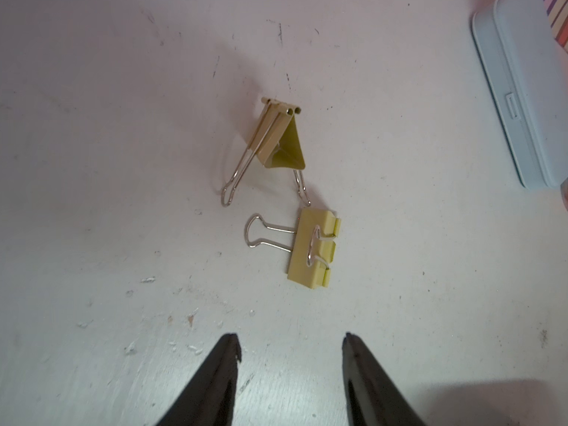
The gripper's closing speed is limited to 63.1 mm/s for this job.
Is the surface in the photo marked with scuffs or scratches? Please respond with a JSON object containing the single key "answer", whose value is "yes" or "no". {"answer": "yes"}
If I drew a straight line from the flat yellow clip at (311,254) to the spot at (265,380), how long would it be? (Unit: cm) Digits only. 9.1
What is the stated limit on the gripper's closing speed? 63.1 mm/s
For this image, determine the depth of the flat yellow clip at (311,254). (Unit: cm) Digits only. 17.6
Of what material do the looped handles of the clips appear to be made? The looped handles appear to be made of metal wire.
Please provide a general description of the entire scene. Two yellow binder clips with wire handles rest near each other on a pale, scuffed surface. A light-coloured case is partly visible at the upper right, and two dark gripper fingertips extend into view from the bottom edge.
